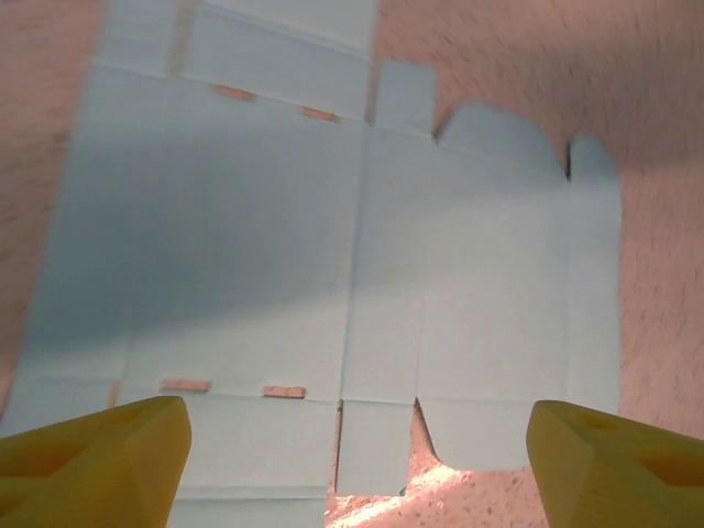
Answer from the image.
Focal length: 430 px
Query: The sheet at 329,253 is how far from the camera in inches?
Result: 8.8 inches.
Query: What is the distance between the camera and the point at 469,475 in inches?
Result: 9.0 inches.
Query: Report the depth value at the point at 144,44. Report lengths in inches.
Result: 8.2 inches.
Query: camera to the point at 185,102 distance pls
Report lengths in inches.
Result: 8.3 inches.
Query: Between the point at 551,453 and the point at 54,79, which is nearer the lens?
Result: The point at 551,453.
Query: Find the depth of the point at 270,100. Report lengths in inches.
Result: 8.8 inches.
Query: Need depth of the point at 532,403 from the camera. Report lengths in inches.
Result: 9.8 inches.
